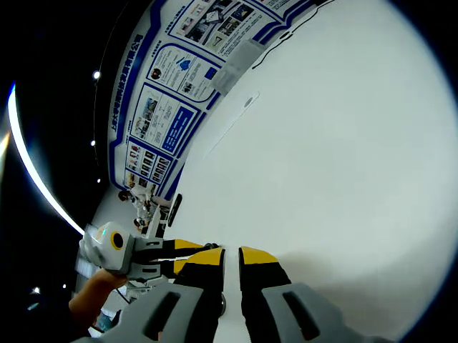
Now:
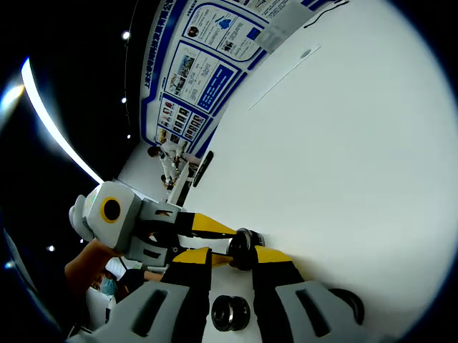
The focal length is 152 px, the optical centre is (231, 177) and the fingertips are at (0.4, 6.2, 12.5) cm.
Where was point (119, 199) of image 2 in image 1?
[121, 233]
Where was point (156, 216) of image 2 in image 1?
[147, 246]
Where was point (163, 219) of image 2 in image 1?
[153, 247]
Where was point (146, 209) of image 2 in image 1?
[138, 242]
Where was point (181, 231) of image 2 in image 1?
[167, 254]
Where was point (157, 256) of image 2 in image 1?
[154, 271]
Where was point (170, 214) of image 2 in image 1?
[158, 243]
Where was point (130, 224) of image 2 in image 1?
[129, 252]
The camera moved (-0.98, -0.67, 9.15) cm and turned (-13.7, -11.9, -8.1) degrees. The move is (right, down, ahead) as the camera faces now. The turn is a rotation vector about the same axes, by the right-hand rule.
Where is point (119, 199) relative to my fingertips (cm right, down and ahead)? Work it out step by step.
Same point in image 1: (121, 233)
Lens distortion: too large to triangulate
Depth ≈ 13.1 cm
Right of the camera ≈ -12.2 cm
Down from the camera ≈ 2.4 cm
Offset = (right, down, depth) − fingertips = (-12.2, 2.4, 13.1) − (0.4, 6.2, 12.5) = (-12.6, -3.8, 0.6) cm
Is that point where the fingertips would close? no
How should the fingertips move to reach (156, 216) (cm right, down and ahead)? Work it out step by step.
Same point in image 1: (147, 246)
Lens distortion: too large to triangulate
Depth ≈ 15.9 cm
Right of the camera ≈ -8.9 cm
Down from the camera ≈ 4.6 cm
Offset = (right, down, depth) − fingertips = (-8.9, 4.6, 15.9) − (0.4, 6.2, 12.5) = (-9.3, -1.6, 3.4) cm
Is that point where the fingertips would close? no
